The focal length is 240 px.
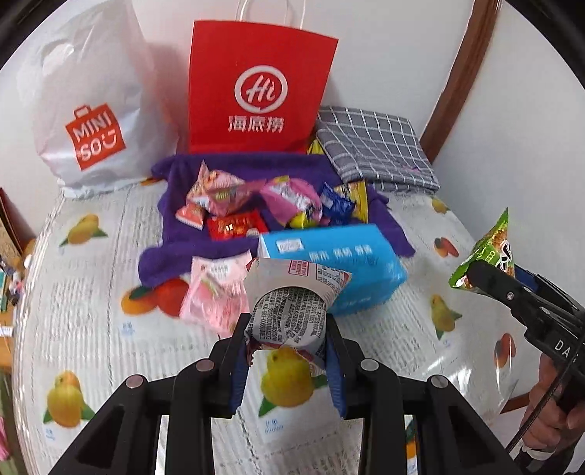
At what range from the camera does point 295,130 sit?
410mm

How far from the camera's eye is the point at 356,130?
0.52 m

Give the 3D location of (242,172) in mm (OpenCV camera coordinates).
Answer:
(-87, -115, 404)

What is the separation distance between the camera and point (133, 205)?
310 mm

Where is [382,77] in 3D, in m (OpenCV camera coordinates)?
(0.228, -0.412, 0.474)

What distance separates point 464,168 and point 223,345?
2.597 feet

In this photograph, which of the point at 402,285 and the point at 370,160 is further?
the point at 370,160

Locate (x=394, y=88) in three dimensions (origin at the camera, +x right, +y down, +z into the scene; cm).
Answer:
(27.2, -40.5, 50.6)

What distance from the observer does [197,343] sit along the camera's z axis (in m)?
0.20

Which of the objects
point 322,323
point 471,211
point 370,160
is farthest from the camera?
point 471,211

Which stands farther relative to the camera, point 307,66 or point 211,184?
point 307,66

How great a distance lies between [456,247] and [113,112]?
658 millimetres

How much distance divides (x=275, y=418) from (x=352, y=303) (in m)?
0.14

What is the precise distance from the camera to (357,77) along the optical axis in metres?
0.46

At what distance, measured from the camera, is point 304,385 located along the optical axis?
0.650 ft

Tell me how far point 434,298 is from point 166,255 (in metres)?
0.37

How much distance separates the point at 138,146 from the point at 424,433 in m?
0.42

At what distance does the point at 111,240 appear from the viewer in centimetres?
25.8

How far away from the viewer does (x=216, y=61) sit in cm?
26.6

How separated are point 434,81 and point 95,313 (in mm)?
905

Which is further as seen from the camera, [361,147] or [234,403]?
[361,147]

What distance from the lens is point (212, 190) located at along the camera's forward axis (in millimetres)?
254

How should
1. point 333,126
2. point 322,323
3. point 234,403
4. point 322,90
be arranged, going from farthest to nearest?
point 333,126 → point 322,90 → point 322,323 → point 234,403
